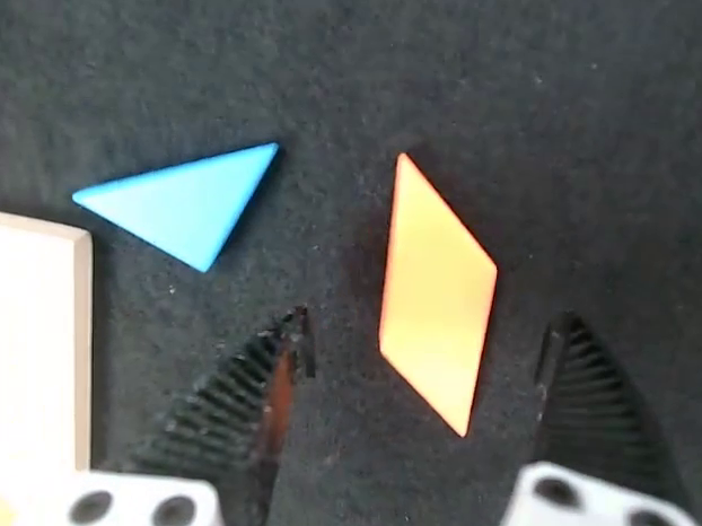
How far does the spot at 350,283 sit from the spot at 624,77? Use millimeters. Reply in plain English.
The segment joining the spot at 624,77 and the spot at 350,283 has a length of 78 millimetres.
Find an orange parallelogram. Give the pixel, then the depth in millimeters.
437,292, 128 millimetres
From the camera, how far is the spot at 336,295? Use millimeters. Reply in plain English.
The distance from the camera to the spot at 336,295 is 132 millimetres.
